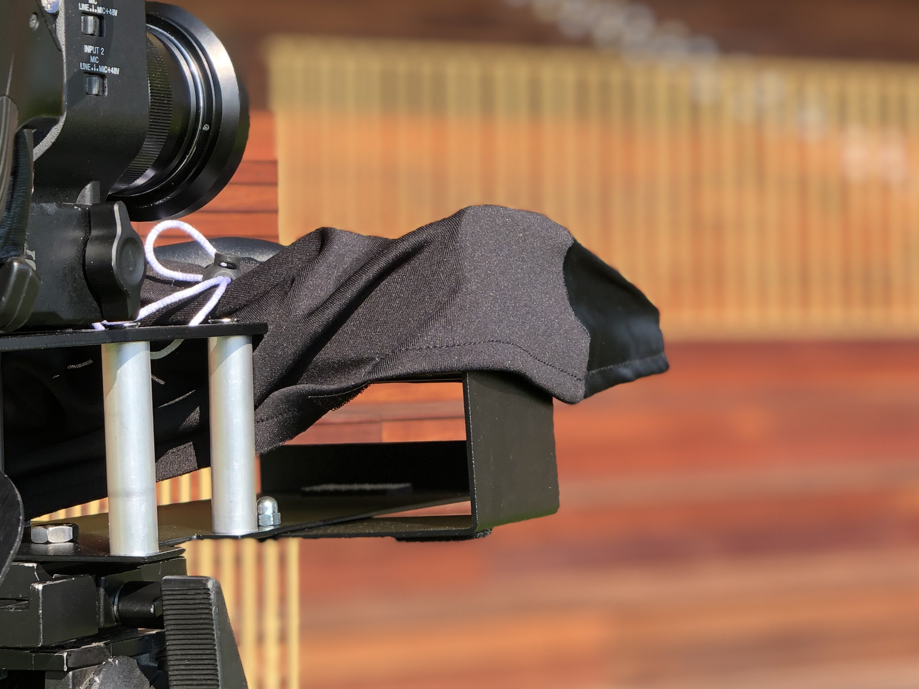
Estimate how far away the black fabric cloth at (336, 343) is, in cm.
83.1
